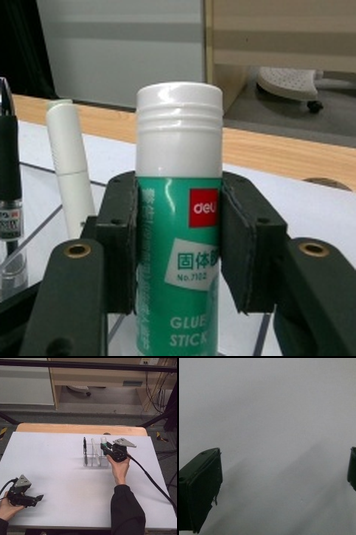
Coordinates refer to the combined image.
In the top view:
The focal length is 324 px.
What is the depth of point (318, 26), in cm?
109.6
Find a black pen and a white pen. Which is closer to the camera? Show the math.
Black pen: pixel (6, 184), depth: about 14.3 cm
White pen: pixel (68, 174), depth: about 12.0 cm
Compare the depths: 12.0 < 14.3
Closer to the camera: white pen
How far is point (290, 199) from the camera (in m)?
0.256
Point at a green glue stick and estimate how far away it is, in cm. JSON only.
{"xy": [178, 223], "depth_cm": 8.7}
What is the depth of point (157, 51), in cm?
140.8
